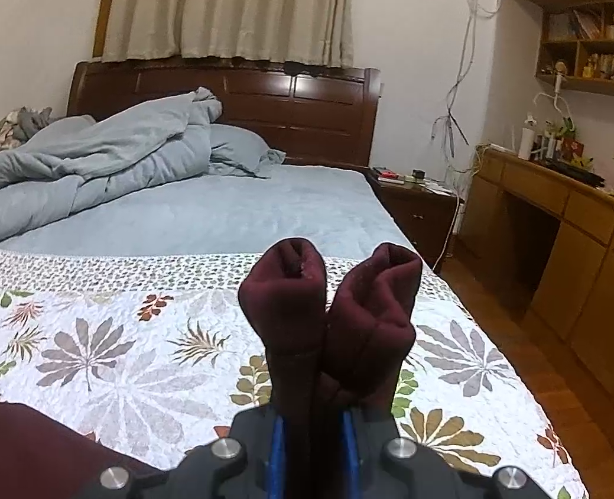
So how far away from us is the spot at x=173, y=66 in this picture? -> The camera depth at the spot at x=173, y=66 is 178 centimeters.
Say the depth of the spot at x=587, y=159. -> The z-distance from the camera to the spot at x=587, y=159 is 173 centimeters.
If I'm looking through this camera, how far away is the spot at x=440, y=1? -> From the lens, the spot at x=440, y=1 is about 174 centimeters away.
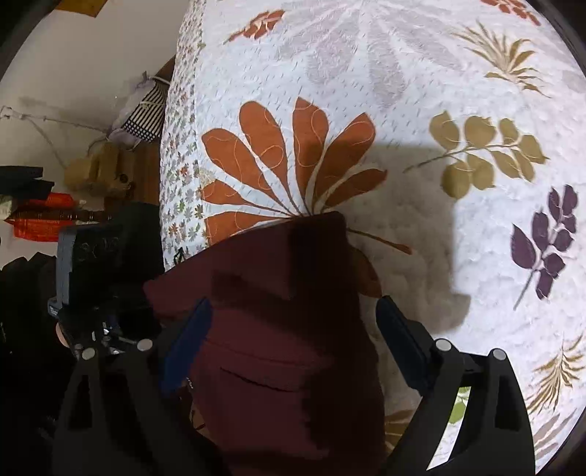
So how far away from us is the spot at x=305, y=55 in this picture? -> The camera depth at the spot at x=305, y=55 is 13 centimeters.
Say the depth of the spot at x=434, y=82. -> The z-distance from the camera to the spot at x=434, y=82 is 10 centimeters.
If I'm looking through this camera, how far away is the spot at x=453, y=259? -> From the lens, the spot at x=453, y=259 is about 11 centimeters away.
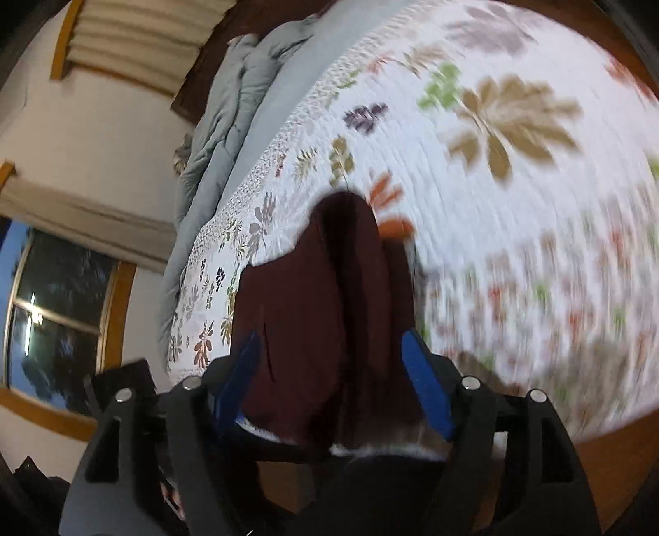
So how far away from us is the spot at x=354, y=84 in this picture? -> The camera depth at the spot at x=354, y=84 is 37 centimeters.
Say the depth of the spot at x=467, y=388. -> The z-distance from the camera to the spot at x=467, y=388 is 7 centimeters.
If I'm looking through this camera, how far away is the spot at x=501, y=298? -> From the lens, the spot at x=501, y=298 is about 14 centimeters away.
